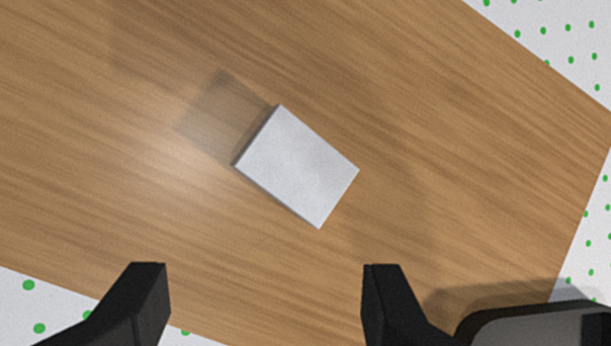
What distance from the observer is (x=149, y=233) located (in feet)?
1.003

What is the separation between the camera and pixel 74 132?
0.287 meters

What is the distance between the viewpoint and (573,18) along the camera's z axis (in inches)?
16.70

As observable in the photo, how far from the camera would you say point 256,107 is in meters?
0.327

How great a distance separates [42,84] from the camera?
280 millimetres

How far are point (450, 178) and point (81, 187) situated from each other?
28.7cm

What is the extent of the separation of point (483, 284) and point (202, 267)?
24.8 centimetres

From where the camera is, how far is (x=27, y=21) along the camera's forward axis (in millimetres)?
276

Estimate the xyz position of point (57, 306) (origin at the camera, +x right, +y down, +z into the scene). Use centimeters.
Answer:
(-16.3, 8.7, 28.9)

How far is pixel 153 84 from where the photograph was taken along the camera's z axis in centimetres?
30.2

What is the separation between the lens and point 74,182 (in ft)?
0.947

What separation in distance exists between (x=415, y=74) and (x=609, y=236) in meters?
0.270

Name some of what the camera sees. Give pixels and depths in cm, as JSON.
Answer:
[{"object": "box", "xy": [294, 166], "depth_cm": 31.7}]

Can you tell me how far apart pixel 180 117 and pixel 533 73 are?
313 millimetres

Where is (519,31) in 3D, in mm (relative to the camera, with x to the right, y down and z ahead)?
(189, -125, 404)
